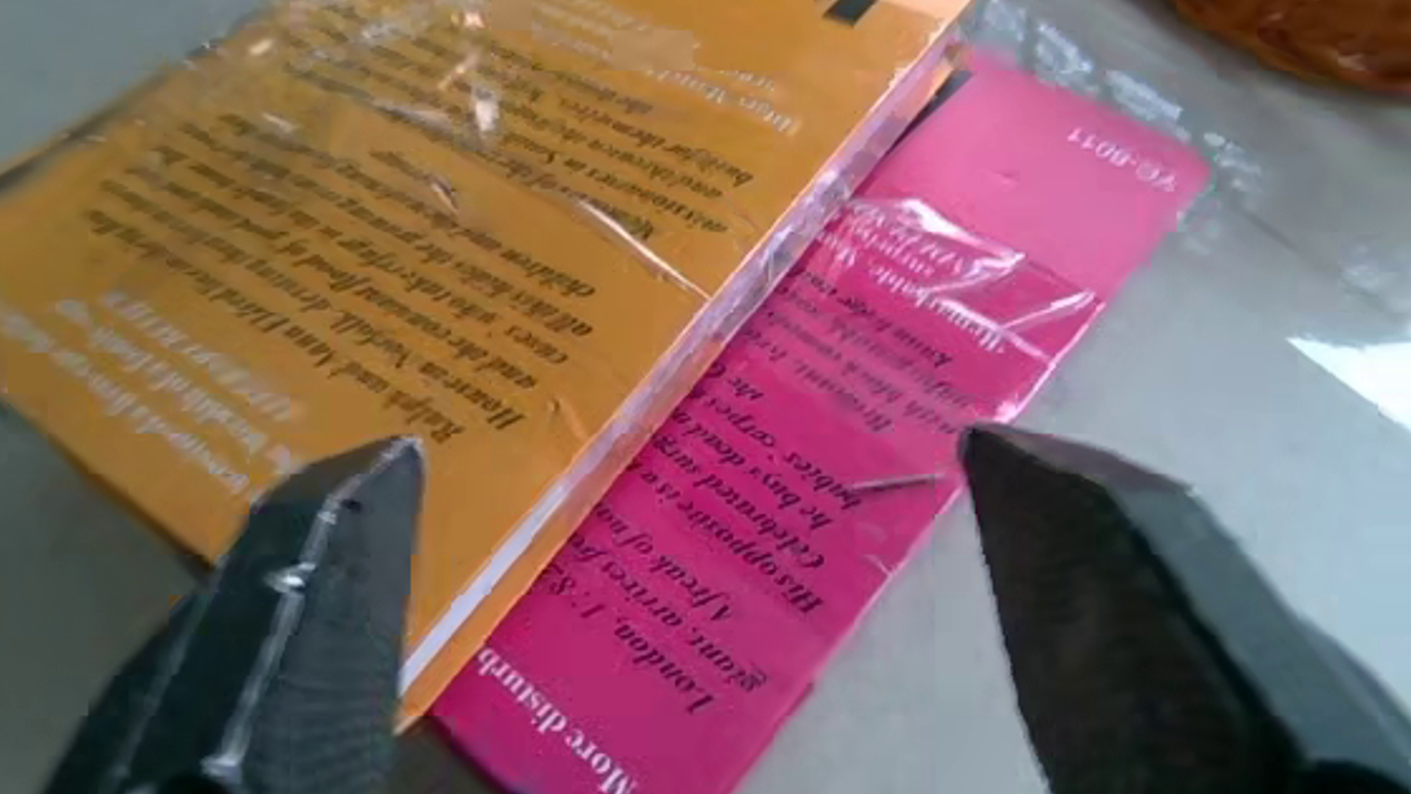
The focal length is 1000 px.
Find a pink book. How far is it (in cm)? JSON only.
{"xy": [626, 694], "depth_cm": 15.0}
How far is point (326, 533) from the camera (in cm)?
7.5
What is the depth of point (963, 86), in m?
0.232
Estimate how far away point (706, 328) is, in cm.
16.9
